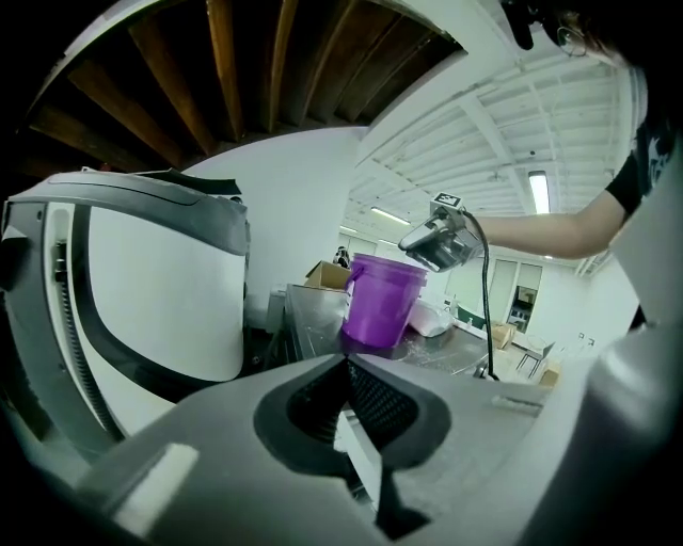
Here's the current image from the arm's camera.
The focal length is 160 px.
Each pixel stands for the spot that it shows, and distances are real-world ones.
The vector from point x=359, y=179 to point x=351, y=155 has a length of 1.45 m.
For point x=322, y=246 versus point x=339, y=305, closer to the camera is point x=339, y=305.
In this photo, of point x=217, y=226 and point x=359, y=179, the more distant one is point x=359, y=179.
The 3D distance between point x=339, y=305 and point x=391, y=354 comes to 0.26 m.
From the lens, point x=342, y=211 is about 1.66 m away.
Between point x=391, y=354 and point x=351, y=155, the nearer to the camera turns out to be point x=391, y=354.
